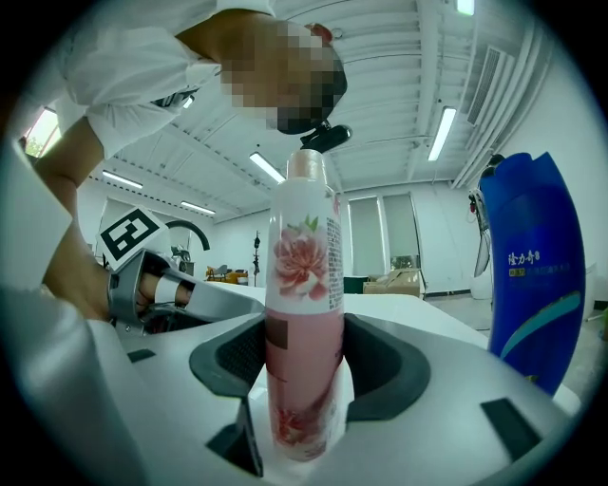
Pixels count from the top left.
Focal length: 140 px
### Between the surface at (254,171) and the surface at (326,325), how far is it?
Around 365 centimetres.

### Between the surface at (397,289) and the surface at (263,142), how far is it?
Around 322 centimetres.

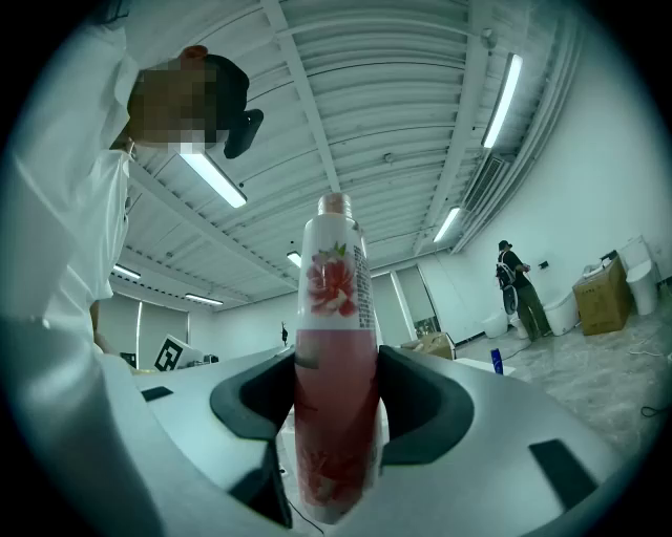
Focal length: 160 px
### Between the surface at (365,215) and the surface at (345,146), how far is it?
Around 134 centimetres.

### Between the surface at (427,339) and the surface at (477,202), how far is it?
Around 286 centimetres.

